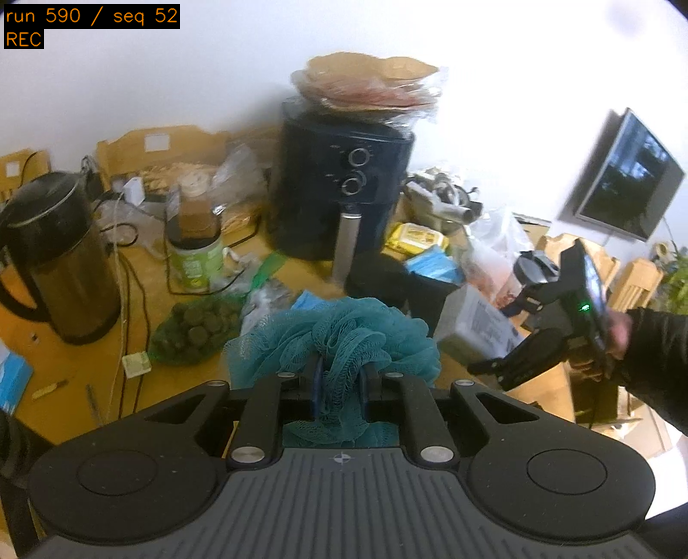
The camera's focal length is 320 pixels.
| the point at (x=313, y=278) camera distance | 24 in |
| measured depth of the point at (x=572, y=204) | 44 in |
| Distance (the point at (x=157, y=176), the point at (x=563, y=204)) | 59 in |
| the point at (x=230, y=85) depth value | 26 in |
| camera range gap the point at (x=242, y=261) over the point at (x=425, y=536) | 22 in |
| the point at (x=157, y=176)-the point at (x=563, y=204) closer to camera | the point at (x=157, y=176) |
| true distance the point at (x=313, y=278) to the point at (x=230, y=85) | 22 in |
